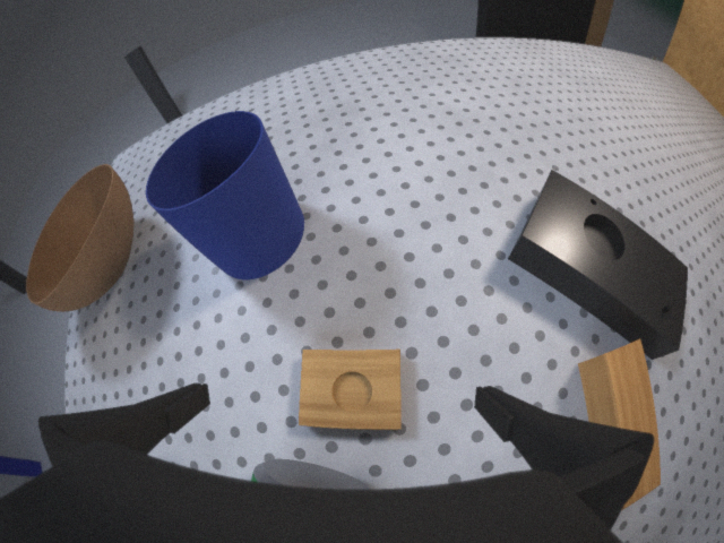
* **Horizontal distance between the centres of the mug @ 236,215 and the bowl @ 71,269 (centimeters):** 21
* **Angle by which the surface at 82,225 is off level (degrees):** 59
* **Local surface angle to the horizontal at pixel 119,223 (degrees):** 76
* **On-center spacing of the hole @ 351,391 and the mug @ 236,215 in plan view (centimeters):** 15
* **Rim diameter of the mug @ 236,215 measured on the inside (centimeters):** 9
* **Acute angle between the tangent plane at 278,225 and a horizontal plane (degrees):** 89
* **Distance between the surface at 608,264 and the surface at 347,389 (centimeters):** 20
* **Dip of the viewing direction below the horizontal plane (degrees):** 63
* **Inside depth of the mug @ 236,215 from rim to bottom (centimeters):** 9
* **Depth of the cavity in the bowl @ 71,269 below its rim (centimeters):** 7
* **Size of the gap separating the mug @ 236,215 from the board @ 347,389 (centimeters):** 7
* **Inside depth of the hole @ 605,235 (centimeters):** 1
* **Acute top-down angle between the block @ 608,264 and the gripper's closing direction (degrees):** 39
